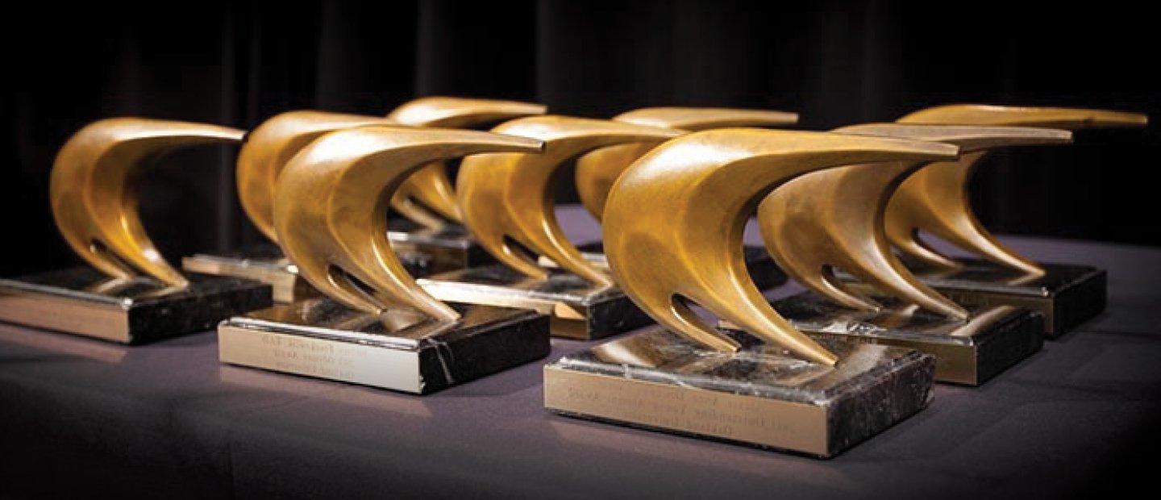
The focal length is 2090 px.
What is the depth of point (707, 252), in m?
1.017
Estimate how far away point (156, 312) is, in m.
1.252
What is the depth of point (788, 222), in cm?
115.0
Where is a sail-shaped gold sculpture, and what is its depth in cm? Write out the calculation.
Position in the image: (715, 222)
Endpoints: (622, 285), (955, 146)
Span in the image = √((955 − 622)² + (285 − 146)²) = 361 px
Real span ≈ 17.5 cm
Distance from the camera = focal length × real span / span in the image = 2090 × 17.5 / 361 = 101.3 cm
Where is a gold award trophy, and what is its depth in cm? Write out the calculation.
Position in the image: (712, 275)
Endpoints: (684, 136), (775, 446)
Span in the image = √((775 − 684)² + (446 − 136)²) = 323 px
Real span ≈ 15.5 cm
Distance from the camera = focal length × real span / span in the image = 2090 × 15.5 / 323 = 100.3 cm
